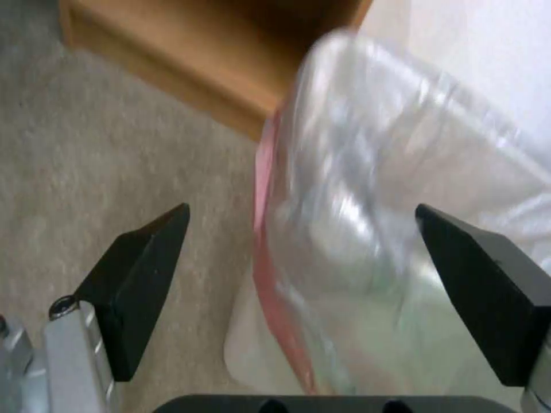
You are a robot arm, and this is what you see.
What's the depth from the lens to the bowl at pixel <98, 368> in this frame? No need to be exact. I can't see the bowl here.
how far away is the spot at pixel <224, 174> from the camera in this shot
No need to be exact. 479 mm
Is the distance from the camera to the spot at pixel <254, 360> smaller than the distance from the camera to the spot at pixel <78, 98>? yes
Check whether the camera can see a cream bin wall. yes
